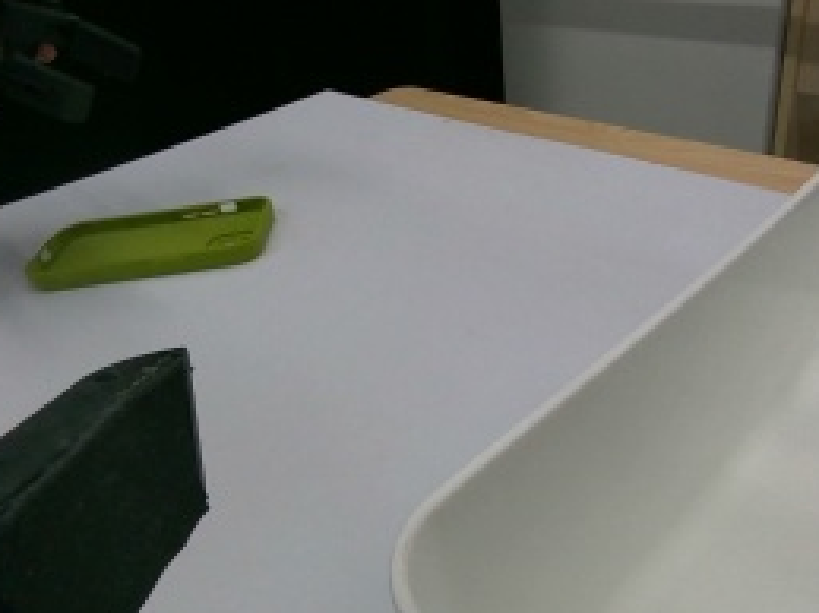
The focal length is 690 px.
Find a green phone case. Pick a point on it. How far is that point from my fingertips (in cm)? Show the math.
Where the fingertips would meet: pixel (523, 377), depth: about 11.2 cm
Green phone case: pixel (197, 238), depth: about 46.2 cm
Ahead = object depth - fingertip depth = 46.2 - 11.2 = 35.0 cm
Right of the fingertips: about -19.2 cm
Down from the fingertips: about -6.8 cm
Total distance = sqrt(ahead^2 + right^2 + down^2) = sqrt(35.0^2 + (-19.2)^2 + (-6.8)^2) = 40.5 cm
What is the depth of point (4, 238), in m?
0.503
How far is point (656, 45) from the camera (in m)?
1.533
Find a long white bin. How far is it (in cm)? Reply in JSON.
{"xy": [649, 560], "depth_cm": 21.6}
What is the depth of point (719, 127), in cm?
153.2
